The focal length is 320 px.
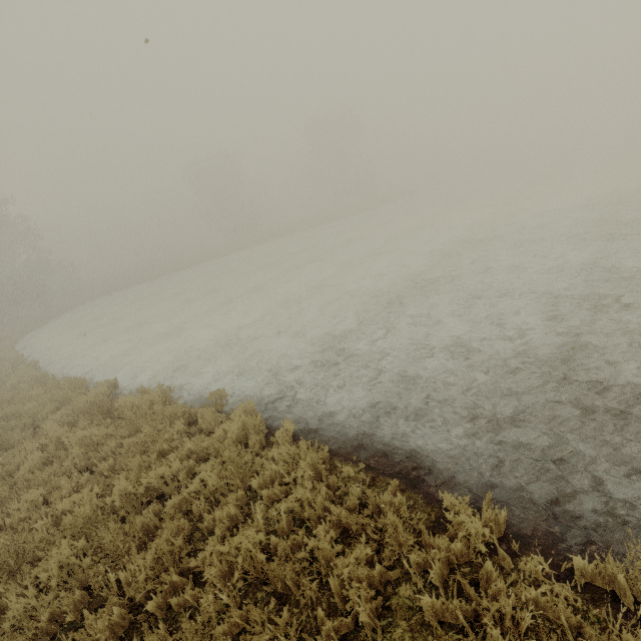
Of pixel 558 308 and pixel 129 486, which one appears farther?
pixel 558 308

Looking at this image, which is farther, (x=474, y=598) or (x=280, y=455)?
(x=280, y=455)

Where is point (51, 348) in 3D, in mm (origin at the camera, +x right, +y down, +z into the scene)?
(-17148, 1756, 20438)

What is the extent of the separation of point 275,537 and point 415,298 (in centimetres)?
806

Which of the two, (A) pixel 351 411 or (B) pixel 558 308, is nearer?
(A) pixel 351 411

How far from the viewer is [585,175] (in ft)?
75.0

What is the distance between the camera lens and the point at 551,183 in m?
24.0

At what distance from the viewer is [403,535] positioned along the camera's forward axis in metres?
3.33

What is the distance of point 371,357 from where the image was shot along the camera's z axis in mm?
7750

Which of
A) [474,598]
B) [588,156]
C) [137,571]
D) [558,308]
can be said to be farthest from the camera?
[588,156]

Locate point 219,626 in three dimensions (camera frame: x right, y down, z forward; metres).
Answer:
(-0.99, 3.02, 3.17)

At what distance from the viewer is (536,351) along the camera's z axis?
242 inches

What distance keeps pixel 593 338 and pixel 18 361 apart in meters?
23.0

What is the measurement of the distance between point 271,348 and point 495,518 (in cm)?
774

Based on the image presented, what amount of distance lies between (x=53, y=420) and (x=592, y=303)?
1316 cm

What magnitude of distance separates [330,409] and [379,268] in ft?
34.1

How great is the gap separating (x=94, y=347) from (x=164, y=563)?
17.6 meters

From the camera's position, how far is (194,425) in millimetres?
7008

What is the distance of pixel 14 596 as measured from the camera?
382 cm

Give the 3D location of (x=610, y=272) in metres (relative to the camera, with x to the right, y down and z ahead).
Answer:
(7.37, -1.21, 8.15)

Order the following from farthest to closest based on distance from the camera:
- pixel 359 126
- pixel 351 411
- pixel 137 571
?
pixel 359 126 → pixel 351 411 → pixel 137 571
